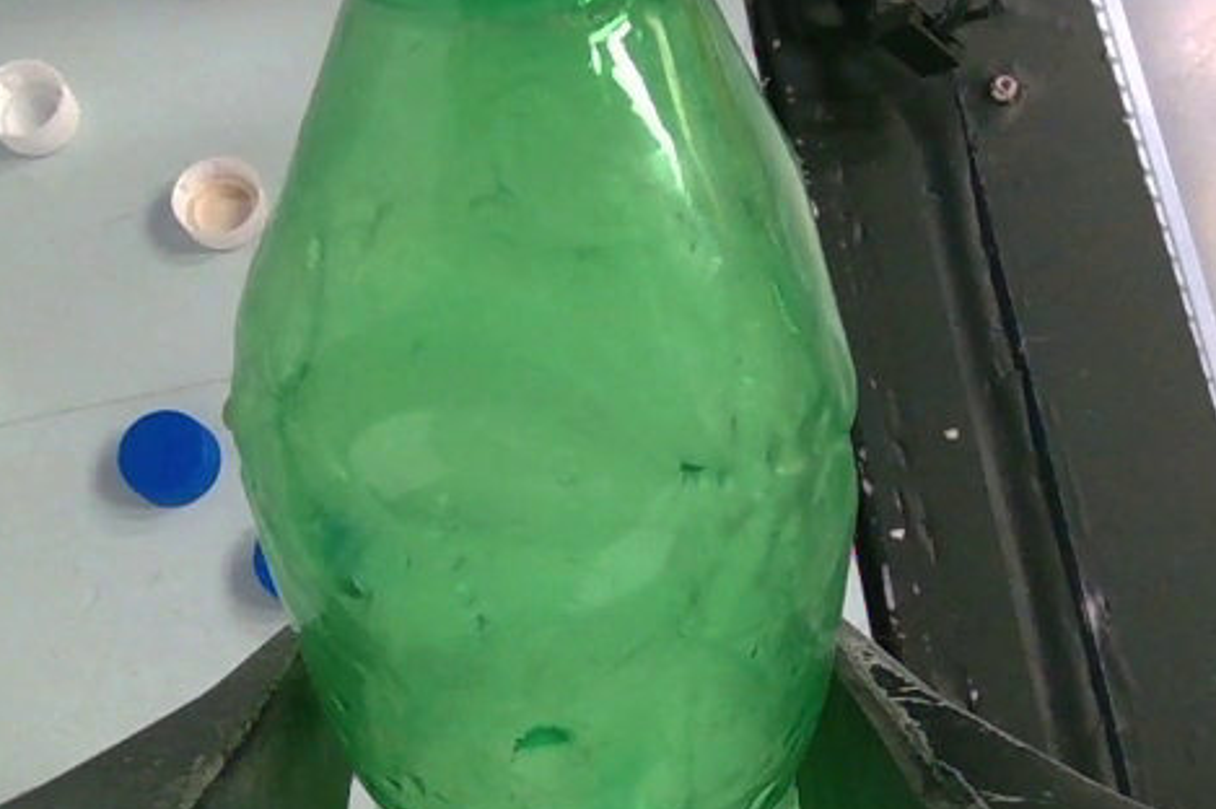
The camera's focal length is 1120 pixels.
As a shutter curtain closes across the frame starting from the right, which is hidden last, the blue cap at (169, 447) or the green bottle at (543, 369)?
Answer:
The blue cap
If the image is cropped to the columns between its left edge and the green bottle at (543, 369)'s center, is the blue cap at (169, 447)'s center inside the crop?
Answer:
Yes
In a nearest-first ordering of the green bottle at (543, 369) and the blue cap at (169, 447) by distance from the camera, would placing the blue cap at (169, 447) second be correct or wrong?
Answer:
Correct
Taking image rows numbered from the bottom, is the row of the white bottle cap at (24, 97) minus the row of the blue cap at (169, 447) negative or positive?
Answer:
Positive
If the green bottle at (543, 369) and the blue cap at (169, 447) swapped places, would the green bottle at (543, 369) look smaller to the camera afterward?
Answer:
Yes
